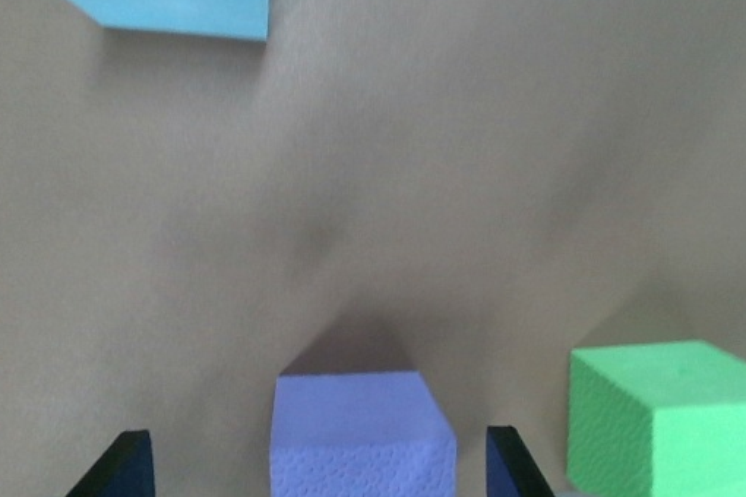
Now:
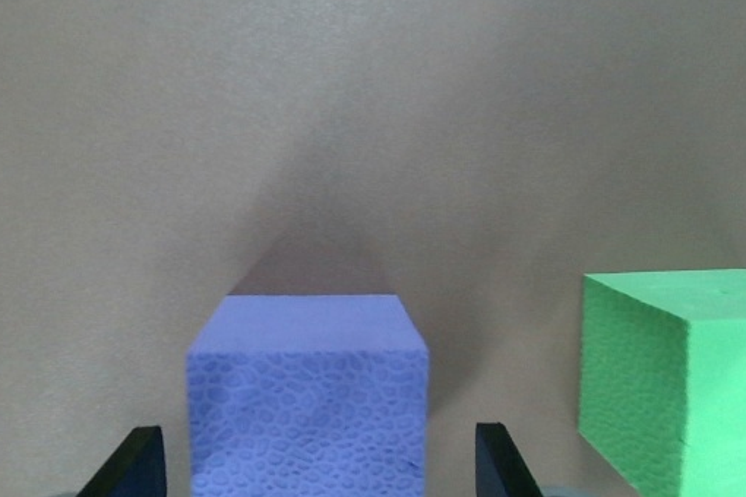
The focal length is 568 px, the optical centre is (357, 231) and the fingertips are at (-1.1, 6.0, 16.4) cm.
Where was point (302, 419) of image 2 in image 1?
[359, 495]
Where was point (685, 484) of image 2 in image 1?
out of view
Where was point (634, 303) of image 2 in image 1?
[611, 385]
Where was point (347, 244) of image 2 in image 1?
[377, 332]
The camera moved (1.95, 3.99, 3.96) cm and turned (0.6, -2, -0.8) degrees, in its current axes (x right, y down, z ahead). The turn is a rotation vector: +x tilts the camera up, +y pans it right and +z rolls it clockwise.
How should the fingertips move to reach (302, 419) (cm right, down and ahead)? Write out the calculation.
Match in image 1: (359, 495)
Lens distortion: small
With the camera's turn undone = (359, 495) rotated by (-0.6, 2, 0.8) degrees = (375, 503)
Disparity in y = 503 - 419 = 84 px
Pixels from centre = 503 - 231 = 272 px
Depth = (focal length * move down - pixels from centre * move ahead) / disparity = (568 * 3.99 - 272 * 3.96) / 84 = (2266.32 - 1077.12) / 84 = 1189.2 / 84 = 14.2 cm
Right of the camera = (x - centre x) * depth / focal length = (302 - 357) * 14.2 / 568 = -1.4 cm
Down from the camera = (y - centre y) * depth / focal length = (419 - 231) * 14.2 / 568 = 4.7 cm
Offset = (right, down, depth) - fingertips = (-1.4, 4.7, 14.2) - (-1.1, 6.0, 16.4) = (-0.3, -1.3, -2.2) cm
Would closing now pinch that exact spot? maybe
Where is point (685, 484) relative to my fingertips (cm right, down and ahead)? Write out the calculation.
Match in image 1: out of view, so can't triangulate
Estimated depth ~ 14.9 cm
Right of the camera = (x - centre x) * depth / focal length = (685 - 357) * 14.9 / 568 = 8.6 cm
Down from the camera = (y - centre y) * depth / focal length = (484 - 231) * 14.9 / 568 = 6.6 cm
Offset = (right, down, depth) - fingertips = (8.6, 6.6, 14.9) - (-1.1, 6.0, 16.4) = (9.7, 0.6, -1.5) cm
Would closing now pinch that exact spot? no
